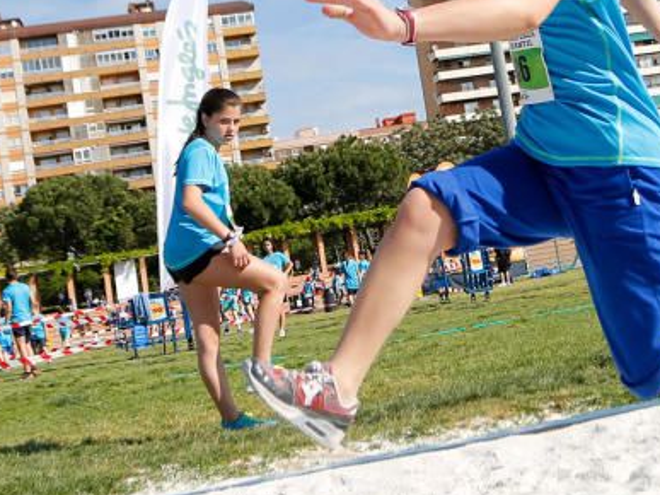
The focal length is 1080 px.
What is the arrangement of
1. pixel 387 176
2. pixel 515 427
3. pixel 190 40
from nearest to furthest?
pixel 515 427 < pixel 190 40 < pixel 387 176

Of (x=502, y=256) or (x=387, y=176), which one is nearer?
(x=502, y=256)

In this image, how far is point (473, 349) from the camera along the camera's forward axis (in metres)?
9.47

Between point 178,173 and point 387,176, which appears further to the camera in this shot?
point 387,176

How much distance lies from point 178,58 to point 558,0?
11.6 metres

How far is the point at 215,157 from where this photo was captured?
5.80 m

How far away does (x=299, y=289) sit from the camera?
116 ft

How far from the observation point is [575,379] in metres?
5.98

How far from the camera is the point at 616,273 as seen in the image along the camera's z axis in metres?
2.80

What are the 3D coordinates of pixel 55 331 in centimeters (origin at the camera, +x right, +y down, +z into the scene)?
(-763, 232, 3131)

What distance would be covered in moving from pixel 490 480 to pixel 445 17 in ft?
6.76

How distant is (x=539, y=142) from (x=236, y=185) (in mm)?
64991

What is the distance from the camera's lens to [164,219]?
1211cm

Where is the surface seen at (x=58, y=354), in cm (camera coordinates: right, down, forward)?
(-598, 234, 2488)

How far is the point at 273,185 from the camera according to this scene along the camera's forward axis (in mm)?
67202

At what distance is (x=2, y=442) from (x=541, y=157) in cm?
583

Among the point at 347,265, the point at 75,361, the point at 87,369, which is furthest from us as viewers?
the point at 347,265

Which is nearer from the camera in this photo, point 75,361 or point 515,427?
point 515,427

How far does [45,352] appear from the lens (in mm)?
24325

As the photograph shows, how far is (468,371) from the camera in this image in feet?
24.8

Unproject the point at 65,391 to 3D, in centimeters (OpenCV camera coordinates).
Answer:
(-280, 152, 1195)

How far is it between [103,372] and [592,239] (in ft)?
42.7

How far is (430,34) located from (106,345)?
87.0 ft
